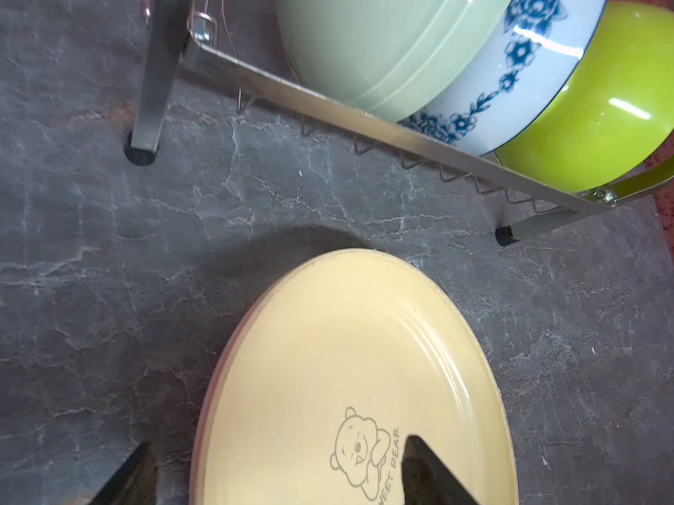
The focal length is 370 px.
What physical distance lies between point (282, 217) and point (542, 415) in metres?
0.265

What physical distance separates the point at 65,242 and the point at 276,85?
11.5 centimetres

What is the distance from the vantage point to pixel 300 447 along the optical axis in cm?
18.2

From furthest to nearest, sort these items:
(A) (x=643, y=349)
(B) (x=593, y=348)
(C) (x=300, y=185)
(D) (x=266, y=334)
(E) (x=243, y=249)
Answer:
(A) (x=643, y=349), (B) (x=593, y=348), (C) (x=300, y=185), (E) (x=243, y=249), (D) (x=266, y=334)

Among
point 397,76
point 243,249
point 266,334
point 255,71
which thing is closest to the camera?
point 255,71

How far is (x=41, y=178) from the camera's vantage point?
151 mm

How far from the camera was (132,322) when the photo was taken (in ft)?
0.528

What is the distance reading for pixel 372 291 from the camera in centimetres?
22.0

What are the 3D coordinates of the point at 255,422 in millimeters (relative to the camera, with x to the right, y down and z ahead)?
(-39, 73, 167)

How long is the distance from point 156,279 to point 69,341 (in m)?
0.045

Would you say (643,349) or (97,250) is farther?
(643,349)

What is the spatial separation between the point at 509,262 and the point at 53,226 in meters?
0.350

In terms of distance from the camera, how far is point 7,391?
0.419ft

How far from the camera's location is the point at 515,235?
350mm

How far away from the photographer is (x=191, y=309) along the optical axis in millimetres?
179

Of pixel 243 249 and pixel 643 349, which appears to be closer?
pixel 243 249

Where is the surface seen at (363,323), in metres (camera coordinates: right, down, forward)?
(0.013, 0.038, 0.218)

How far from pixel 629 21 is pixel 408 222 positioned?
0.157m

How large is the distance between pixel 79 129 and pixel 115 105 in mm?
23

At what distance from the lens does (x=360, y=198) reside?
10.64 inches

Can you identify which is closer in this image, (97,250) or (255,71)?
(255,71)

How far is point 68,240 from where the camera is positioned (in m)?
0.152

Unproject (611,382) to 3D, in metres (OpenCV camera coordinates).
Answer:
(0.264, 0.120, 0.413)
